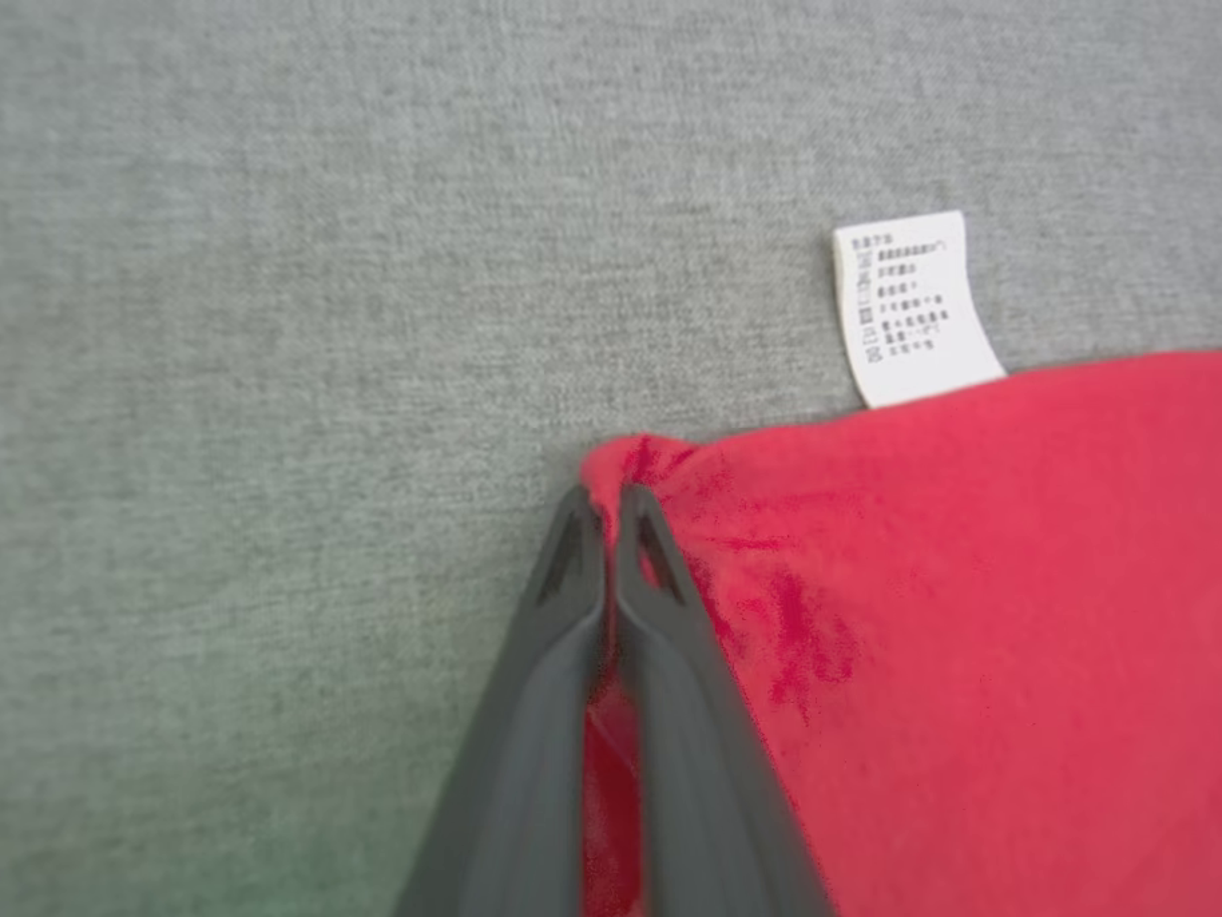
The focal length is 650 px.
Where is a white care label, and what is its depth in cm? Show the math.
Pixel: (911, 310)
Edges: (890, 221), (934, 394)
Span in pixels = √((934 - 890)² + (394 - 221)²) = 179 px
True span ≈ 3.1 cm
Distance = focal length · true span / span in pixels = 650 · 3.1 / 179 = 11.3 cm
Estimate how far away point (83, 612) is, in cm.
8.3
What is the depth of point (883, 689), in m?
0.100
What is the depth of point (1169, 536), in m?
0.114
